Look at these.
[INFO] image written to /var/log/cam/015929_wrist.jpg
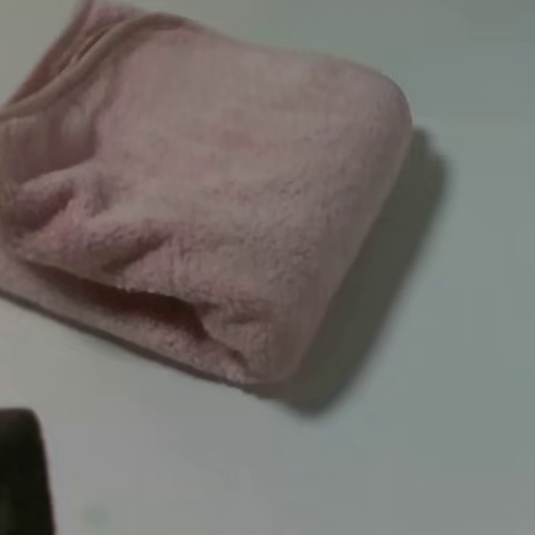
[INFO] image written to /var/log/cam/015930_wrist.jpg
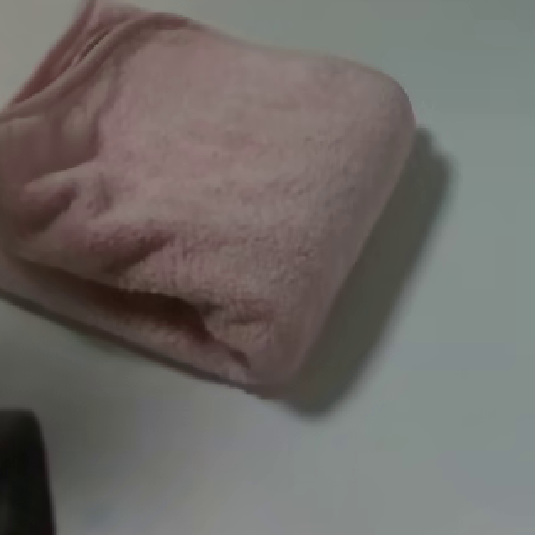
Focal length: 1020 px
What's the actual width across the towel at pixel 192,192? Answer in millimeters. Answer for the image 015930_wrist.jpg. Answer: 161 mm
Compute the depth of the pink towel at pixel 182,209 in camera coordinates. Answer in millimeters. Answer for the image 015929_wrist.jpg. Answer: 424 mm
